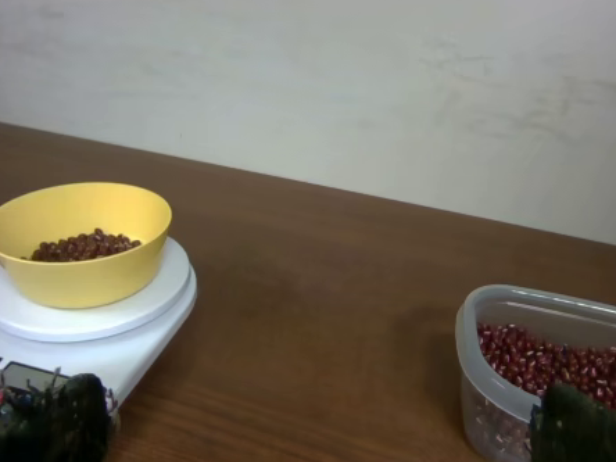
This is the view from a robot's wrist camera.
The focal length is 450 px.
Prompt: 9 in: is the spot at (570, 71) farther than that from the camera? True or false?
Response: true

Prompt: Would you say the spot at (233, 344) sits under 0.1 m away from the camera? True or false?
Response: false

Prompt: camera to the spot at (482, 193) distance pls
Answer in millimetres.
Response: around 591 mm

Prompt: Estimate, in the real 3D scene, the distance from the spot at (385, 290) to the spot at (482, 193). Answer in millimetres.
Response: around 247 mm

